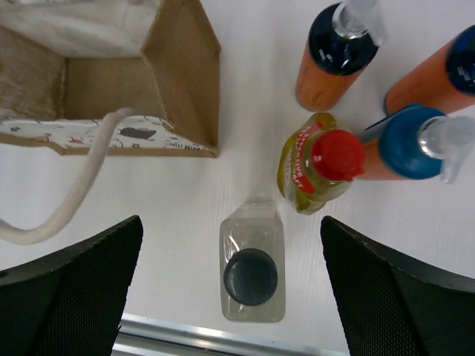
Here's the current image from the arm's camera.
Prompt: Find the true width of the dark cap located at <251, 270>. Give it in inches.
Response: About 1.4 in.

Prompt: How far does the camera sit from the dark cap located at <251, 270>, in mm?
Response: About 186 mm.

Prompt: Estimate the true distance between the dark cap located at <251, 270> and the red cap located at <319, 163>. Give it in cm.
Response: About 8.0 cm.

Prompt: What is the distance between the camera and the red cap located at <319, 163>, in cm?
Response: About 16.6 cm.

